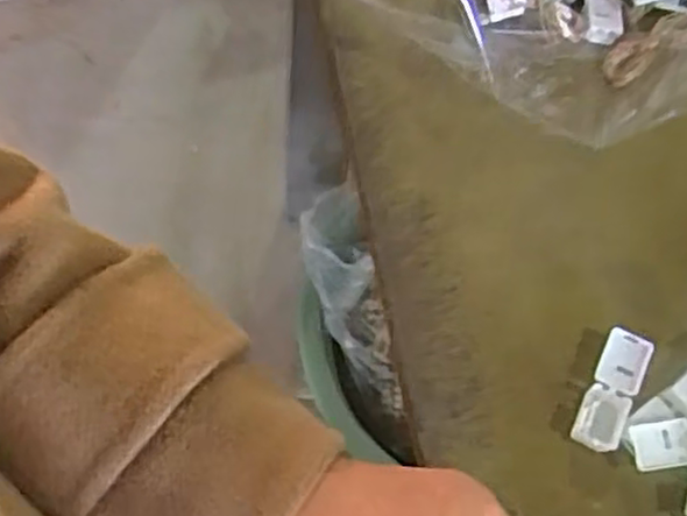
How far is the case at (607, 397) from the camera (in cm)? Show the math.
Endpoints: (633, 333), (591, 450)
True span ≈ 5.6 cm
Apparent span = √((633 − 591)² + (450 − 333)²) = 124 px
Focal length ≈ 820 px
Distance from the camera = focal length × true span ÷ apparent span = 820 × 5.6 ÷ 124 = 37.0 cm
